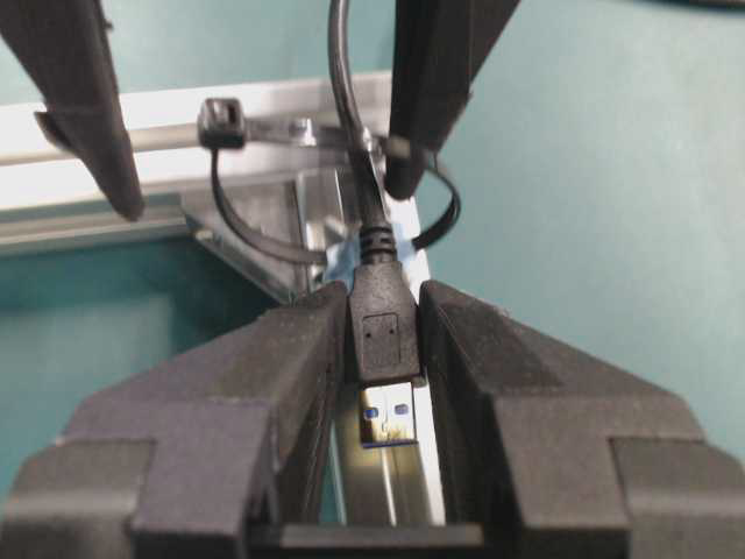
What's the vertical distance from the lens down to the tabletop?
About 195 millimetres.

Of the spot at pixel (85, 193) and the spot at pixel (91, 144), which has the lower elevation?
The spot at pixel (85, 193).

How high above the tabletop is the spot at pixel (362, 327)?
About 67 millimetres.

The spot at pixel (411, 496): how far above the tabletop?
About 25 millimetres.

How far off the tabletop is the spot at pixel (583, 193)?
About 0 millimetres.

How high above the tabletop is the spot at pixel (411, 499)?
About 25 millimetres.

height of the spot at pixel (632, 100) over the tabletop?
About 0 millimetres.

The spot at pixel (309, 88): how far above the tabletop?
About 40 millimetres.

